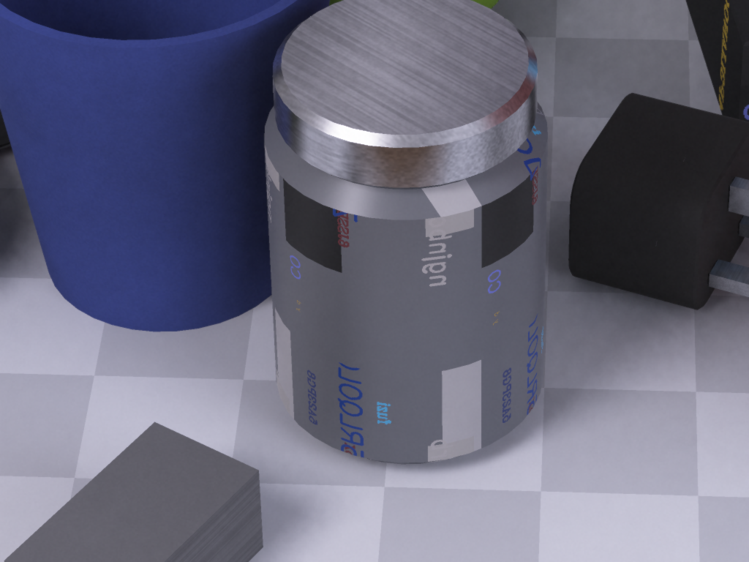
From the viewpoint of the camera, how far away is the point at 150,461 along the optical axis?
74.2 centimetres

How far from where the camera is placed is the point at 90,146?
2.524 feet

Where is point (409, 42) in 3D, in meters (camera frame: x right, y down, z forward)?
(0.008, -0.054, 0.738)

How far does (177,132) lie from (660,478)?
0.139 metres

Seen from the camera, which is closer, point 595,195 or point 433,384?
point 433,384

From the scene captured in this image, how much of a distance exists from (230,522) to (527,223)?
95 millimetres

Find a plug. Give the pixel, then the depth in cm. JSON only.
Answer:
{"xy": [663, 203], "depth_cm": 79.7}

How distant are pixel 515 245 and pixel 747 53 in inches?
5.16

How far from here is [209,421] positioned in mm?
788

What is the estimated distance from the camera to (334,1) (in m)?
0.885

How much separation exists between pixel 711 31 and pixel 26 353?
21.0 centimetres

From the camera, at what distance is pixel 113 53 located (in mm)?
744

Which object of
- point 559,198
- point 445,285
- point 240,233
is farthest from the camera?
point 559,198

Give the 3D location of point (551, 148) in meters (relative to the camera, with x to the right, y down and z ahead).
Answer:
(0.047, -0.035, 0.869)

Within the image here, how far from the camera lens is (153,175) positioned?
0.773 m

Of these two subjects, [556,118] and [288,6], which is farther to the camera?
[556,118]

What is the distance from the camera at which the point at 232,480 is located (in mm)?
737

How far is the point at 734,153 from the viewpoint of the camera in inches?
31.77
